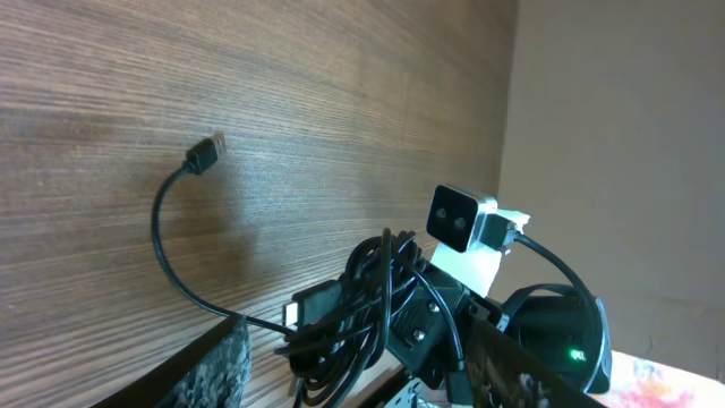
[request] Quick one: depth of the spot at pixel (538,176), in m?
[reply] Roughly 0.815 meters.
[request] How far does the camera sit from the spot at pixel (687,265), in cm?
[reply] Roughly 67.2 centimeters.
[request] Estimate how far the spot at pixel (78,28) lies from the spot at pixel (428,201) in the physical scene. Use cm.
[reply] Roughly 46.4 centimeters.
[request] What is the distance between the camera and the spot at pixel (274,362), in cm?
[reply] Roughly 35.0 centimeters.
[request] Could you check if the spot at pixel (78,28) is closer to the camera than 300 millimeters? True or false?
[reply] True.
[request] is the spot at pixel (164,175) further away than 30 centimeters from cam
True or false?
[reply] False.
